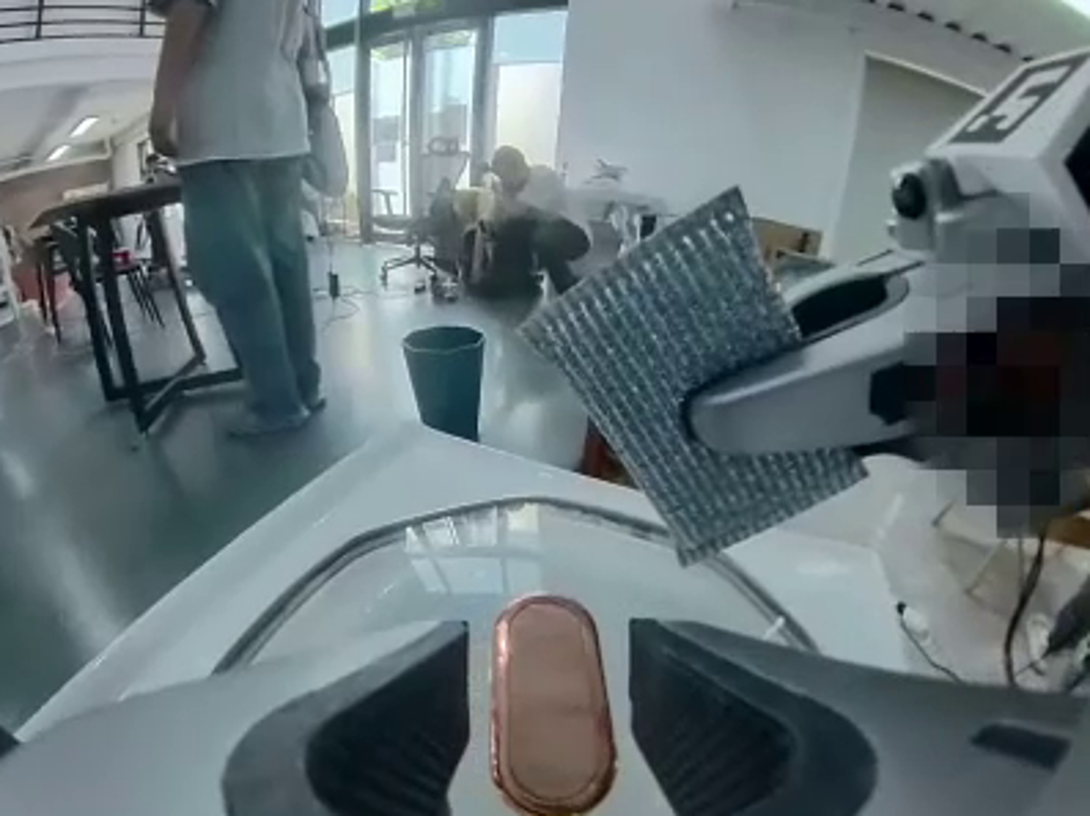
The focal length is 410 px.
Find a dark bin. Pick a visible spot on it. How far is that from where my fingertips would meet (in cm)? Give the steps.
Where the fingertips would meet: at (581, 600), depth ~ 11.0 cm
Dark bin: at (446, 377), depth ~ 110.7 cm
Forward = object depth - fingertip depth = 110.7 - 11.0 = 99.7 cm
Right of the fingertips ~ -30.2 cm
Down from the fingertips ~ -14.5 cm
Straight-line distance = sqrt(forward**2 + right**2 + down**2) = sqrt(99.7**2 + (-30.2)**2 + (-14.5)**2) = 105.2 cm
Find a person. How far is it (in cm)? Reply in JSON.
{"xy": [251, 125], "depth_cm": 75.2}
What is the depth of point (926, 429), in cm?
9.7
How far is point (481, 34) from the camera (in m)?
3.32
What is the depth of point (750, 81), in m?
2.75
